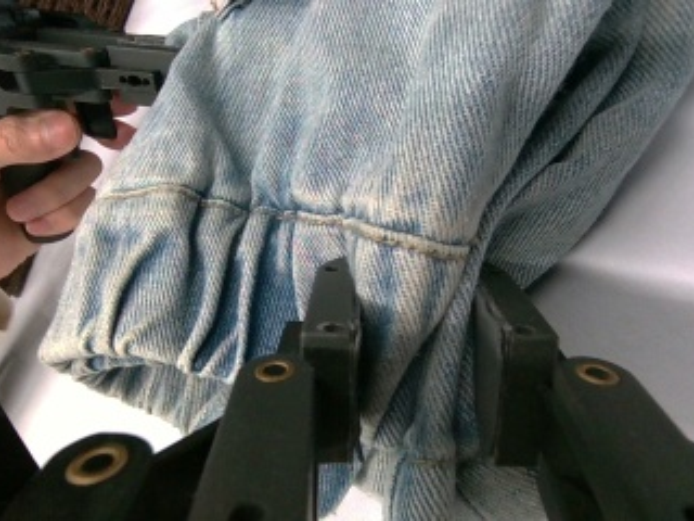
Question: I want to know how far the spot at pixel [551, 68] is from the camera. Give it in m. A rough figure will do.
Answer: 0.07m

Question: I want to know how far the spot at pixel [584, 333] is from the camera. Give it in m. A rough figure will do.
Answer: 0.11m

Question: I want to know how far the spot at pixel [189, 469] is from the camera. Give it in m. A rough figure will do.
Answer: 0.06m

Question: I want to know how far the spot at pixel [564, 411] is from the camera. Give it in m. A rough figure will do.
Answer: 0.06m

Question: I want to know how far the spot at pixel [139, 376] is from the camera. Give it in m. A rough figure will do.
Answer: 0.15m

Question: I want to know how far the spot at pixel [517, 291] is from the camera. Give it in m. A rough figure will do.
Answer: 0.08m

